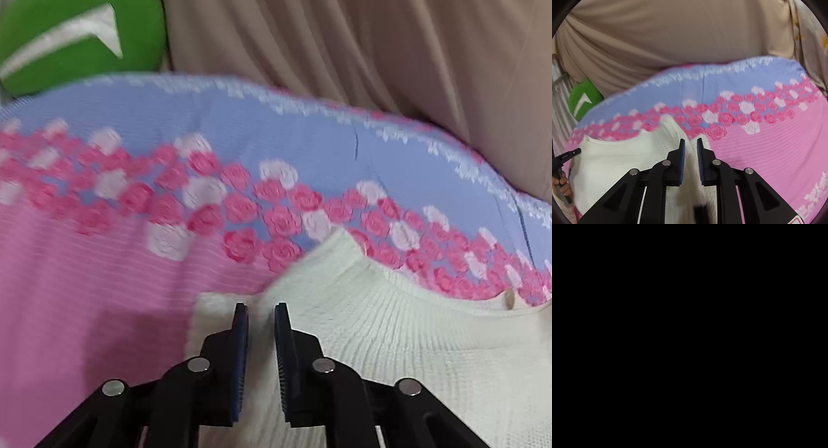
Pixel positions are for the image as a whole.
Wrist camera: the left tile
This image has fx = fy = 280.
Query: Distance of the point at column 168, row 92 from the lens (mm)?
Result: I'd say 306 mm.
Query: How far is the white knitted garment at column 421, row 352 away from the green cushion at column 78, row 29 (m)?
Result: Around 0.593 m.
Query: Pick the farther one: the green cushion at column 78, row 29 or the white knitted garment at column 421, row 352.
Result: The green cushion is the farther one.
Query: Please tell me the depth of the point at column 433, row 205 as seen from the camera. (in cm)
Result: It's about 29.6 cm away.
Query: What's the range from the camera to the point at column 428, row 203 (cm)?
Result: Close to 29.4 cm.
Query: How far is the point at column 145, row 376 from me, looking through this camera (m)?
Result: Depth: 0.122 m.
